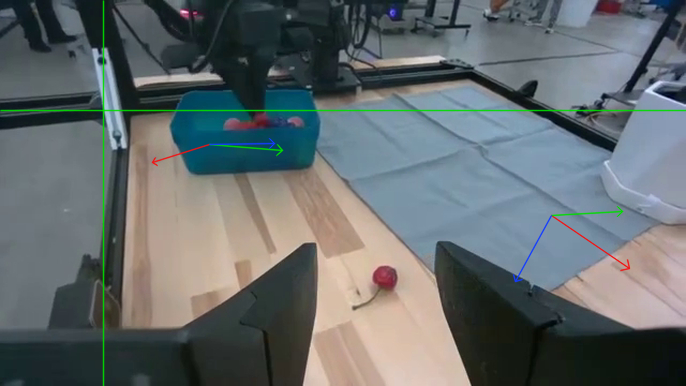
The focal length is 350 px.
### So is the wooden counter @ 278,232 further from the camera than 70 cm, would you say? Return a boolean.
False

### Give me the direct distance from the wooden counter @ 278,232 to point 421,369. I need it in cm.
19.8

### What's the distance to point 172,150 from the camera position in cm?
49.9

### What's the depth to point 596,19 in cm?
548.6

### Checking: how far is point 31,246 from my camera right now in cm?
34.6

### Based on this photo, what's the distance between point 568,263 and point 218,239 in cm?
37.8

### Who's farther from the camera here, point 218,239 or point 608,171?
point 608,171

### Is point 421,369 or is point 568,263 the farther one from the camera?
point 568,263

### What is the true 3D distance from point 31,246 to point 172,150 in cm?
20.2

